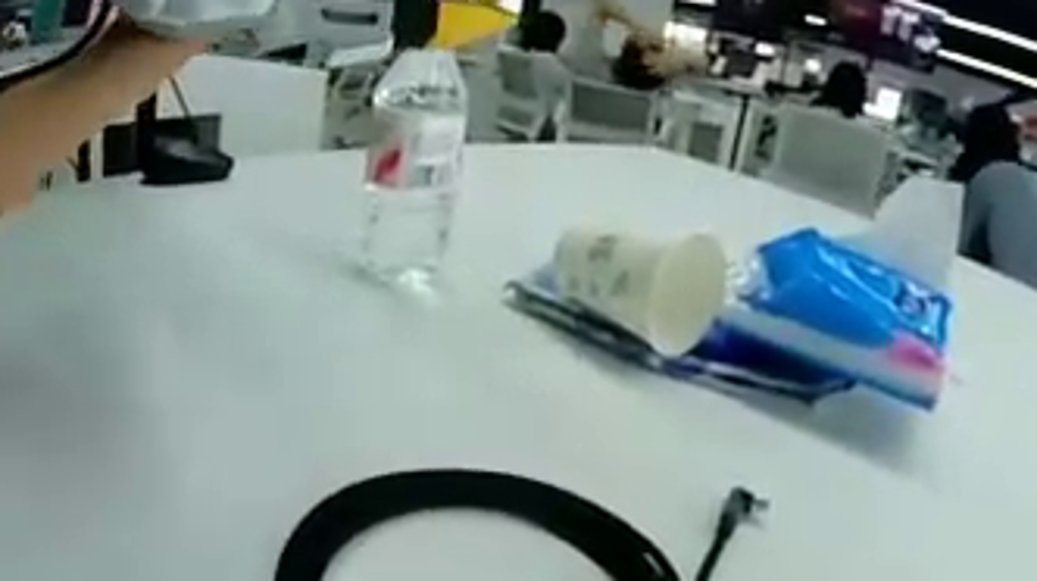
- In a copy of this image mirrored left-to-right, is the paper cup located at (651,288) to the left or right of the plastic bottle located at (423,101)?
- Left
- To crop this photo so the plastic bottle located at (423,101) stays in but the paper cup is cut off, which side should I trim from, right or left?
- Right
